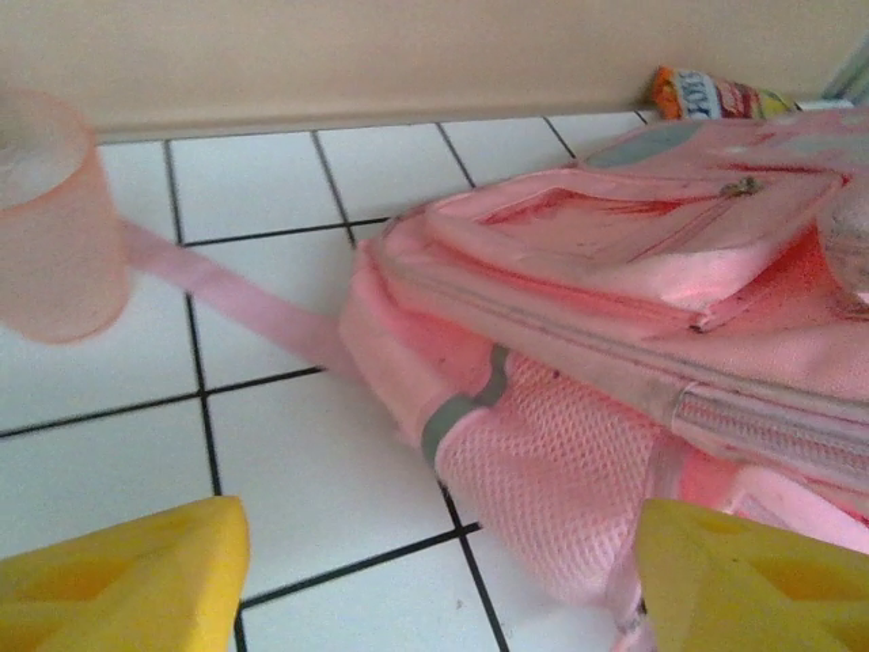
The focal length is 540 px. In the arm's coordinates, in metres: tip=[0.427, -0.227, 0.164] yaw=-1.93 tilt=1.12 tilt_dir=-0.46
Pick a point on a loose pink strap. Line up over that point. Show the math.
Loose pink strap: at (230, 299)
Spot straight below the gripper: (360, 643)
Offset right in the image ≈ -0.086 m
Offset up in the image ≈ 0.164 m
Image right, in the arm's axes = (cos(yaw), sin(yaw)) = (cos(-1.93), sin(-1.93)) = (-0.352, -0.936)
Image up, in the arm's axes = (-sin(yaw), cos(yaw)) = (0.936, -0.352)
Move = offset right · image right + offset up · image up = -0.086 · (-0.352, -0.936) + 0.164 · (0.936, -0.352) = (0.184, 0.023) m
Target = tip + move = (0.427, -0.227) + (0.184, 0.023) = (0.611, -0.204) m
Distance to move = √(0.184² + 0.023²) = 0.185 m
Lined up to begin with (within 0.02 m)? 0.185 ≥ 0.02, so no
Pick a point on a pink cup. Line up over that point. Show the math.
Pink cup: at (48, 218)
Spot straight below the gripper: (360, 643)
Offset right in the image ≈ -0.143 m
Offset up in the image ≈ 0.134 m
Image right, in the arm's axes = (cos(yaw), sin(yaw)) = (cos(-1.93), sin(-1.93)) = (-0.352, -0.936)
Image up, in the arm's axes = (-sin(yaw), cos(yaw)) = (0.936, -0.352)
Move = offset right · image right + offset up · image up = -0.143 · (-0.352, -0.936) + 0.134 · (0.936, -0.352) = (0.176, 0.087) m
Target = tip + move = (0.427, -0.227) + (0.176, 0.087) = (0.603, -0.140) m
Distance to move = √(0.176² + 0.087²) = 0.196 m
Lined up to begin with (within 0.02 m)? 0.196 ≥ 0.02, so no
